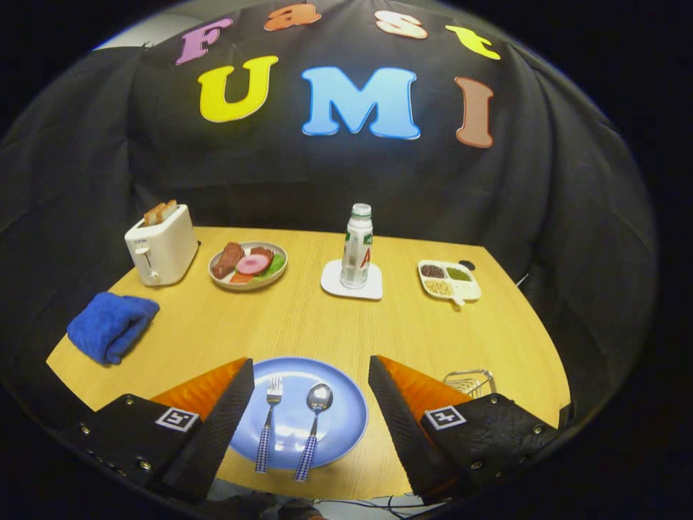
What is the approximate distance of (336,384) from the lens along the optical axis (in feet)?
0.930

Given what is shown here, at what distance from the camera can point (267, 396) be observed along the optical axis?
250 millimetres

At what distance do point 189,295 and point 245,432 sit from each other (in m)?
0.372

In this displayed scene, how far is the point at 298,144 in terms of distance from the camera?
0.637m

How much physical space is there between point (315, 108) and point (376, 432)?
0.850m

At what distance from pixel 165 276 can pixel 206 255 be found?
0.643ft

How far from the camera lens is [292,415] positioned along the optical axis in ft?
0.758

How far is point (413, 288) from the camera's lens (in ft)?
1.776

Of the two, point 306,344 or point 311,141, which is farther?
point 311,141

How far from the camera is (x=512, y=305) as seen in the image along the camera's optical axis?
1.637 ft

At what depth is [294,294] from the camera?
48.5 cm

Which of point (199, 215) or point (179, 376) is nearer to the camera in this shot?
point (179, 376)

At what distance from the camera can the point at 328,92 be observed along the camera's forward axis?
0.533 m

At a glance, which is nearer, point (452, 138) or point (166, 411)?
point (166, 411)

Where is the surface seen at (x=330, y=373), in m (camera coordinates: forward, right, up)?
(0.298, -0.017, -0.182)

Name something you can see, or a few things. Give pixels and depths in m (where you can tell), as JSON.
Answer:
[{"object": "fork", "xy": [269, 422], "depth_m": 0.213}, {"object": "plate", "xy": [344, 416], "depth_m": 0.236}, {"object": "wire cutlery holder", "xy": [469, 381]}]

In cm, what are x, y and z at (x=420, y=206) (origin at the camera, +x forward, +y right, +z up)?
(74.5, 24.9, 20.1)

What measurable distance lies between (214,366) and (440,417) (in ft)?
1.129
